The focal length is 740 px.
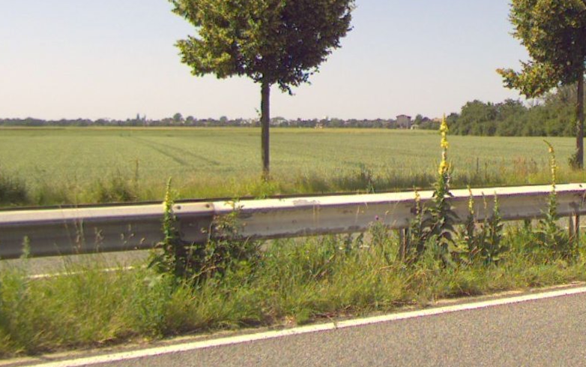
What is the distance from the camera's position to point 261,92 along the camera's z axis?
71.7ft

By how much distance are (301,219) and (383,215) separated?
2.52 feet

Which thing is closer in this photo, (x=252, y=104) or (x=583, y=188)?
(x=583, y=188)

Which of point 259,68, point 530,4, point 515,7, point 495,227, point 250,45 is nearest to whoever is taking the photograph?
point 495,227

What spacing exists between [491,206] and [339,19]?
49.5 ft

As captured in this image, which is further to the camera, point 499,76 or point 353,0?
point 499,76

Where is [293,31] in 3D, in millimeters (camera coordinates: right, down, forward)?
(10, -4103, 20753)

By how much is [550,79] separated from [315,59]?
1066 centimetres

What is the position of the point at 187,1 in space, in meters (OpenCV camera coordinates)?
(-2.88, -4.84, 20.68)

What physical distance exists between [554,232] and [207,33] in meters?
14.2

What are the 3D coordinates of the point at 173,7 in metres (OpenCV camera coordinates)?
(-3.31, -4.74, 21.04)

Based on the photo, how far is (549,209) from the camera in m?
6.85

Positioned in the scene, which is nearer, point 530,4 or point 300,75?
point 300,75

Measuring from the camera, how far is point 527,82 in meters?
25.5

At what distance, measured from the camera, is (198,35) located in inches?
769

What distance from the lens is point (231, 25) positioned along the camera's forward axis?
20.1 m

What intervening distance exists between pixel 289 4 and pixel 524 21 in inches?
433

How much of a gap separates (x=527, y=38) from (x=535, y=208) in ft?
75.3

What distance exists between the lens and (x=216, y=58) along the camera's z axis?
19.8 m

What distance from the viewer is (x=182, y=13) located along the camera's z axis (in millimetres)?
21389

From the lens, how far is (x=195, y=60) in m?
20.0

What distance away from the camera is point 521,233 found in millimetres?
6974

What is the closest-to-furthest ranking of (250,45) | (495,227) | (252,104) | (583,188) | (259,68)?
(583,188), (495,227), (250,45), (259,68), (252,104)
